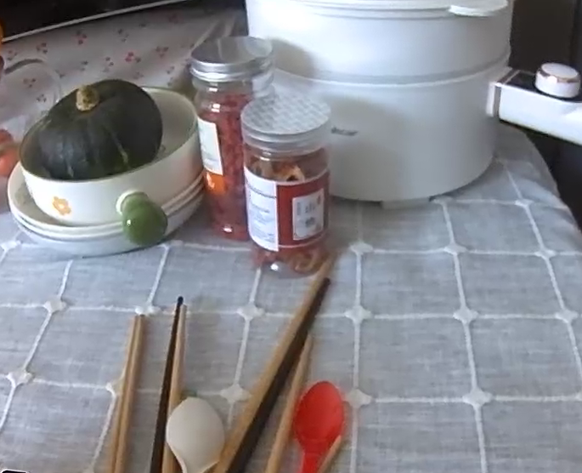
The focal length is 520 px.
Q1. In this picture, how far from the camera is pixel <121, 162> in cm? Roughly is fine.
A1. Maybe 46cm.

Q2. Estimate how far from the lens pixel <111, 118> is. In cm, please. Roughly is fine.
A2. The camera is 46cm from pixel <111, 118>.

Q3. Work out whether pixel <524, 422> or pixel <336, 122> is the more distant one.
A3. Pixel <336, 122>, I'd say.

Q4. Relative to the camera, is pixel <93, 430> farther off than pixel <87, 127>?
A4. Nope.

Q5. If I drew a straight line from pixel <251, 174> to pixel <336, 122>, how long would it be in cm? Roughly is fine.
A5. 9cm

